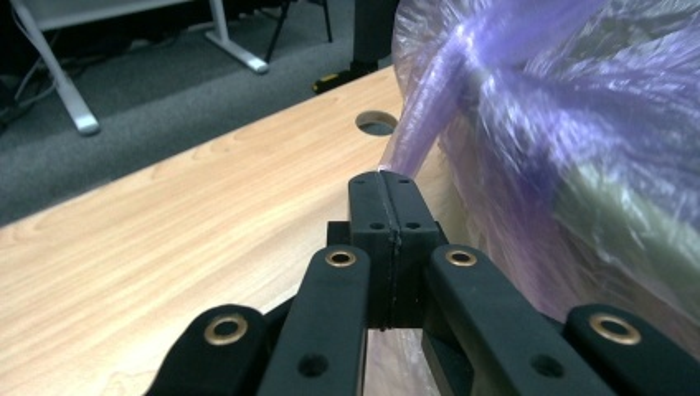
Input: Find the depth of the bag near column 421, row 132. Give it in centimetres.
Output: 15.4
Input: depth of pixel column 284, row 258
Give it in centimetres.
Output: 28.0
Input: Range to pixel column 279, row 213 in centimetres?
Output: 31.0
Input: Which is farther away in this picture, pixel column 332, row 241 or pixel column 80, row 378?
Output: pixel column 80, row 378
Input: how far is it the bag near column 421, row 132 to pixel column 284, row 258
Give it in centimetres.
Output: 16.8
Input: How far from the camera would you say pixel column 377, row 141 is in centimetres?
Output: 39.1
